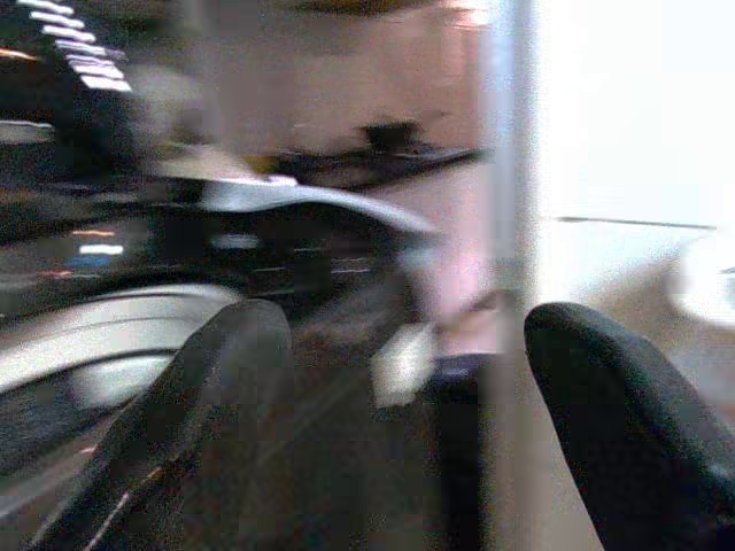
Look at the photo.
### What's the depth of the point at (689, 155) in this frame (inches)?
Approx. 12.1 inches.

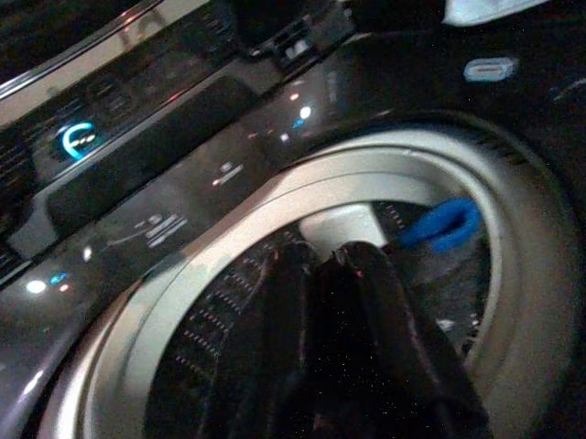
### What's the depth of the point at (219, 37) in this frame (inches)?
Approx. 13.1 inches.

